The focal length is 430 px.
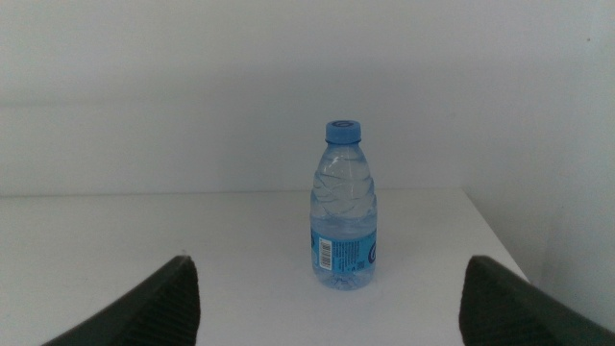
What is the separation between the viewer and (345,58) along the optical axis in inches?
22.22

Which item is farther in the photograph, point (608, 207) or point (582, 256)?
point (582, 256)

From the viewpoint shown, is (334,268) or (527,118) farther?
(527,118)

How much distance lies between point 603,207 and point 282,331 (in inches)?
16.19

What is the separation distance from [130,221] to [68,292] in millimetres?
151

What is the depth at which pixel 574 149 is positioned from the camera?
581mm

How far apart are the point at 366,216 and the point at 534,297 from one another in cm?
31.0

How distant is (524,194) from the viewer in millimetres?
633

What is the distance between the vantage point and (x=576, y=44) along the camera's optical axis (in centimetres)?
54.8

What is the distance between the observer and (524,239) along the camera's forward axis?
2.173 feet

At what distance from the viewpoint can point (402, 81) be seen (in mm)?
575

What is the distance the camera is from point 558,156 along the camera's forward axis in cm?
60.8

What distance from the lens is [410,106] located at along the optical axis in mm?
588

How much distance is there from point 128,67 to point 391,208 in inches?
15.67

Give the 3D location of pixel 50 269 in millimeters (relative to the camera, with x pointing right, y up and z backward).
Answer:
(-273, -103, -474)

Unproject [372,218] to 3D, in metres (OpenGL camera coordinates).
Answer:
(0.067, -0.041, -0.408)

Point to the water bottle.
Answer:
(343, 206)

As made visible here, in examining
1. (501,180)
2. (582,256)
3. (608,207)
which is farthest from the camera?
(501,180)
